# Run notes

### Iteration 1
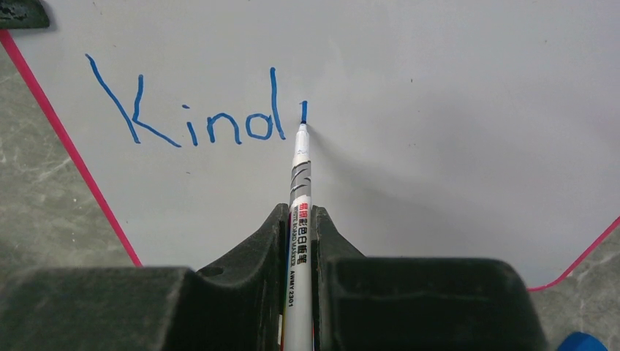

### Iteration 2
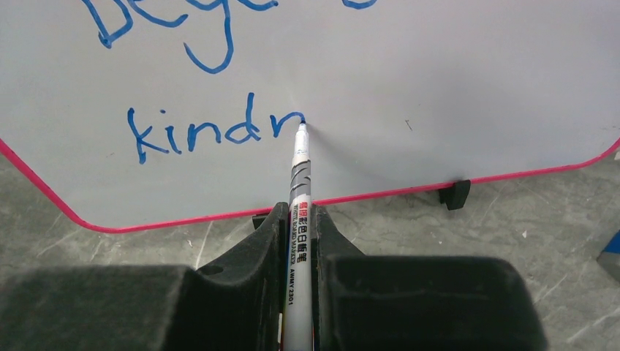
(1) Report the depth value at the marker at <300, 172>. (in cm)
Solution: Somewhere near 15.6 centimetres.
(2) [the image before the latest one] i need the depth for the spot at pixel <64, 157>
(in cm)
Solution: I'd say 36.3 centimetres.
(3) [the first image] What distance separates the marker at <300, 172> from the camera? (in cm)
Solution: Roughly 15.5 centimetres from the viewpoint.
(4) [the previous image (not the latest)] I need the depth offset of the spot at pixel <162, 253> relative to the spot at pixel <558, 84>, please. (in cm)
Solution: The spot at pixel <162, 253> is farther by 8.1 centimetres.
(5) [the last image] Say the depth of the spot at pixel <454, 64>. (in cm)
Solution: 17.7 centimetres.
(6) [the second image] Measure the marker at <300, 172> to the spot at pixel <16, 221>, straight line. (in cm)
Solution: roughly 26.7 centimetres
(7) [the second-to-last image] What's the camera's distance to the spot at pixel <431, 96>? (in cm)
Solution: The camera is 18.2 centimetres from the spot at pixel <431, 96>.
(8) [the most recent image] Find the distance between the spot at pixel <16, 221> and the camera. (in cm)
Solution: It's roughly 26.2 centimetres from the lens.
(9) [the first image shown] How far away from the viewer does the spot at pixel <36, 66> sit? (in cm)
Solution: 15.9 centimetres, roughly.
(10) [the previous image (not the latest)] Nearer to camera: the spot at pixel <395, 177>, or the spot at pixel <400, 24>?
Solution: The spot at pixel <400, 24> is closest.
